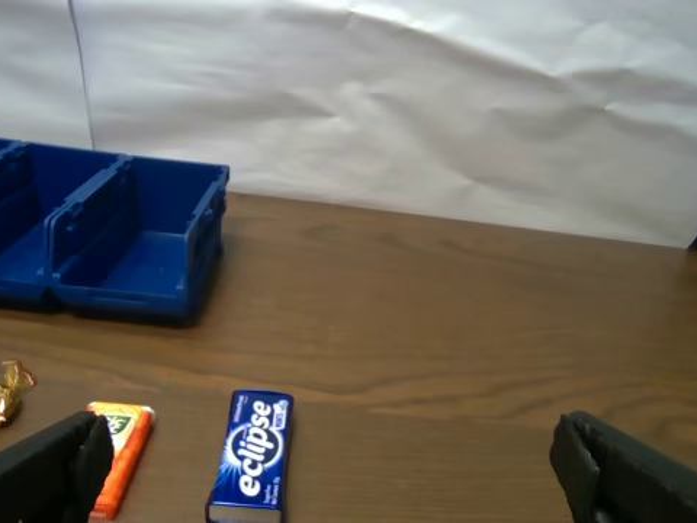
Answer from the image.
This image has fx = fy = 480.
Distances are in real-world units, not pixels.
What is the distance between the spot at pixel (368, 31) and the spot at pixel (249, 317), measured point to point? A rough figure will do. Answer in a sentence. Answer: Measured point to point, the spot at pixel (368, 31) and the spot at pixel (249, 317) are 13in apart.
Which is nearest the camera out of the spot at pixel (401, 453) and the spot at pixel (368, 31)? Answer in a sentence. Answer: Out of the spot at pixel (401, 453) and the spot at pixel (368, 31), closest to the camera is the spot at pixel (401, 453).
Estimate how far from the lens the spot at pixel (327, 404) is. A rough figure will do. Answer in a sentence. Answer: From the lens, the spot at pixel (327, 404) is about 13in away.
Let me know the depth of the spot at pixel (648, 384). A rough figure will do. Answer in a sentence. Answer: Along the camera's viewing axis, the spot at pixel (648, 384) is 16in out.
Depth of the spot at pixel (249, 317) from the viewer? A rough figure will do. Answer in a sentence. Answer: The spot at pixel (249, 317) has a depth from the camera of 16in.
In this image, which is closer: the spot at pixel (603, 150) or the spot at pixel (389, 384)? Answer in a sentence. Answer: For the spot at pixel (603, 150) versus the spot at pixel (389, 384), closer to the camera is the spot at pixel (389, 384).
